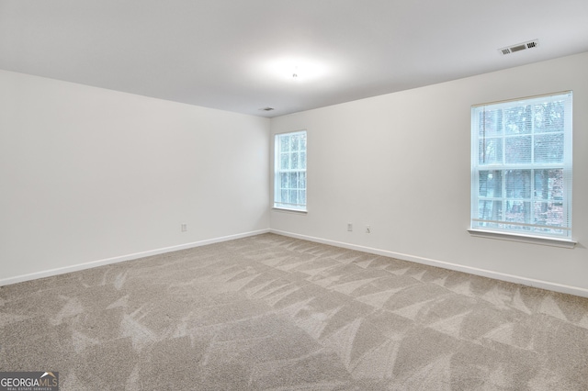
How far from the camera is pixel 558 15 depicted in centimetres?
216

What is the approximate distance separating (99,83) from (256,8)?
2.78 metres

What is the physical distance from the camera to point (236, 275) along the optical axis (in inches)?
141

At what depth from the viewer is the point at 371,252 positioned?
179 inches

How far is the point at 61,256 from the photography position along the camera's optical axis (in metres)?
3.65

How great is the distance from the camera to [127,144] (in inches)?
164

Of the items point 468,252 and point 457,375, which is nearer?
point 457,375

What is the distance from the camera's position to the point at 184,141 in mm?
4789

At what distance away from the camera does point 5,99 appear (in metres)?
3.24

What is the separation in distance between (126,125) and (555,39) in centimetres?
495

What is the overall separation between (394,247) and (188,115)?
389 cm

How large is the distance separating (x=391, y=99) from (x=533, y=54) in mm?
1650

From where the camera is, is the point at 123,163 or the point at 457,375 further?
the point at 123,163

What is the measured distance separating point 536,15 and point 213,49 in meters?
2.61

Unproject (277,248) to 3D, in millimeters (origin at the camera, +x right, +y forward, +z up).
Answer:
(-285, 4883, -885)

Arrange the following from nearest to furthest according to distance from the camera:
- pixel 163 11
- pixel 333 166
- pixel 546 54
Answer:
pixel 163 11
pixel 546 54
pixel 333 166

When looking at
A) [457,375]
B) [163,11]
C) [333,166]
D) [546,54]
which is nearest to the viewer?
[457,375]

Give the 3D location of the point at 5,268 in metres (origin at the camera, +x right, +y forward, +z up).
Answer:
(-3.25, 3.29, -0.82)

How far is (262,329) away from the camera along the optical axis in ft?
7.63

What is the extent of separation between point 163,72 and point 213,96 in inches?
42.3

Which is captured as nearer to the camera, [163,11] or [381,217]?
[163,11]

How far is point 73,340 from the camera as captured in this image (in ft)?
7.09

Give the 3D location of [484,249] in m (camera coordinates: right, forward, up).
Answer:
(2.29, 3.50, -0.64)
